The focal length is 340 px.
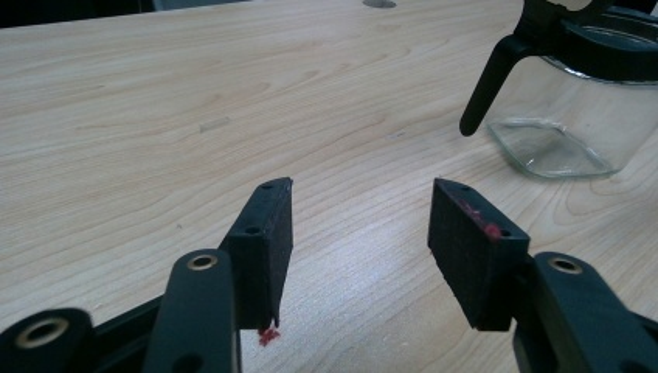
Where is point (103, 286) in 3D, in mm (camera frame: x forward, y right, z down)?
(142, -96, 43)

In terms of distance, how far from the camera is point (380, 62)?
1.083 feet

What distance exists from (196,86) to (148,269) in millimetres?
175

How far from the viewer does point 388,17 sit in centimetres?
43.7

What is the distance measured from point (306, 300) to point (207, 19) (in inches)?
14.84

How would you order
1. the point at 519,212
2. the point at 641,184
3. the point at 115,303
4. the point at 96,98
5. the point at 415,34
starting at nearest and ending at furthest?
the point at 115,303 < the point at 519,212 < the point at 641,184 < the point at 96,98 < the point at 415,34

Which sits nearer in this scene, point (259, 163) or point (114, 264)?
point (114, 264)

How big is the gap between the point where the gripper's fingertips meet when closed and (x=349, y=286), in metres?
0.05

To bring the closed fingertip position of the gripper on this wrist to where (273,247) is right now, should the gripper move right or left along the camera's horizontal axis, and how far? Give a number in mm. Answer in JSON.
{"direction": "left", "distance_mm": 22}

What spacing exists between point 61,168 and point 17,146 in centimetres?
4.1

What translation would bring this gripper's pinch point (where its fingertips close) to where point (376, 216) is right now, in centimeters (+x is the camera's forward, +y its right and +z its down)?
(6.7, 1.5, 0.8)

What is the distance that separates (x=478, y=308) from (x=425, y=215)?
0.360 feet

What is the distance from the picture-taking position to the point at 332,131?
23.7 centimetres

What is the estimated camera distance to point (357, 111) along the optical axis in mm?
260

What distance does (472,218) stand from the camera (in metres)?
0.08

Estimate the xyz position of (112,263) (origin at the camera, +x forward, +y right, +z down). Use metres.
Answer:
(0.151, -0.098, 0.034)

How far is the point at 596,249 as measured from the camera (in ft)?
0.56

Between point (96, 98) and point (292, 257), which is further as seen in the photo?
point (96, 98)

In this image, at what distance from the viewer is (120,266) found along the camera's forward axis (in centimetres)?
15.0

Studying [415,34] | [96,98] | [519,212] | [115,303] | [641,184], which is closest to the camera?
[115,303]

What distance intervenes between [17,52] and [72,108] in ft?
0.43

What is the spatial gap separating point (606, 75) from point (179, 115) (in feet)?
0.83

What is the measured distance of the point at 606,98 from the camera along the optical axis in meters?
0.18

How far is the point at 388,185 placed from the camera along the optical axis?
7.85 inches

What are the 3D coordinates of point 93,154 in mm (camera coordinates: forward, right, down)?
(206, -145, -20)

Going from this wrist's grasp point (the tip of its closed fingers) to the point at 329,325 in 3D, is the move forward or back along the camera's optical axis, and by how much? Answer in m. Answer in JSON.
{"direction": "forward", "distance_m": 0.022}
